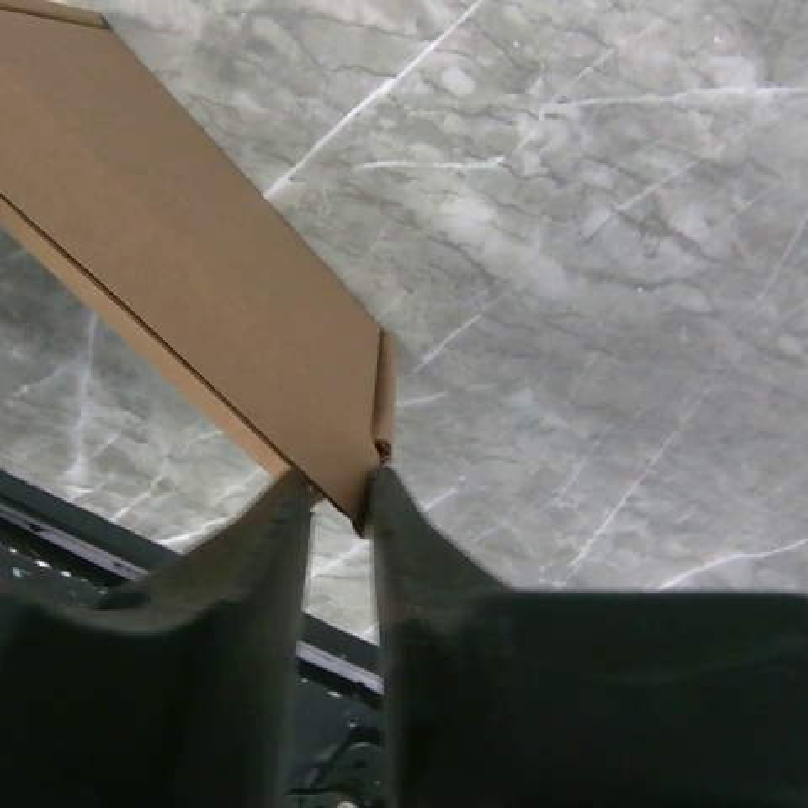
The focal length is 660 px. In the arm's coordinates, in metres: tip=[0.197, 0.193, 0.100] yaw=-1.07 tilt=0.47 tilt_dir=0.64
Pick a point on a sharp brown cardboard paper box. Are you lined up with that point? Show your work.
Sharp brown cardboard paper box: pixel (19, 93)
Where the gripper would land: (338, 482)
Error right in the image ≈ -0.062 m
Error up in the image ≈ 0.081 m
Image right, in the arm's axes = (cos(yaw), sin(yaw)) = (cos(-1.07), sin(-1.07)) = (0.480, -0.877)
Image up, in the arm's axes = (-sin(yaw), cos(yaw)) = (0.877, 0.480)
Move = error right × image right + error up × image up = -0.062 × (0.480, -0.877) + 0.081 × (0.877, 0.480) = (0.041, 0.093) m
New position = tip + move = (0.197, 0.193) + (0.041, 0.093) = (0.238, 0.286) m
Distance to move = √(0.041² + 0.093²) = 0.102 m
Lined up (within 0.02 m)? 0.102 ≥ 0.02, so no
